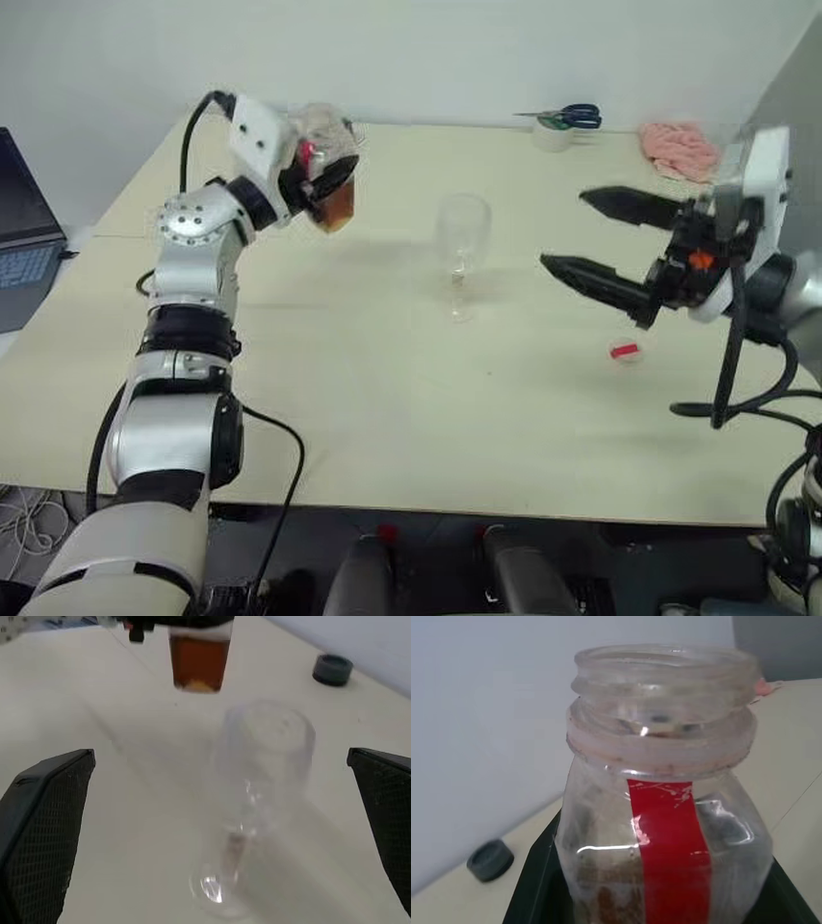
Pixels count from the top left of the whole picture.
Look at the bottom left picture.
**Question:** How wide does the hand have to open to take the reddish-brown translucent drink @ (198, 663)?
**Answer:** 2.0 inches

